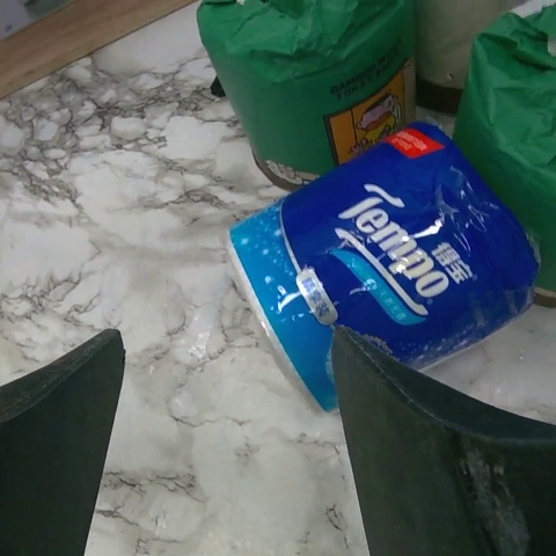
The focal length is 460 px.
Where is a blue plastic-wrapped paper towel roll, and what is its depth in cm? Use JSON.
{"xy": [399, 249], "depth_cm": 18.1}
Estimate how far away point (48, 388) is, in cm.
9.5
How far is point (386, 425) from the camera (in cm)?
9.4
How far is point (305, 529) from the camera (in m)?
0.251
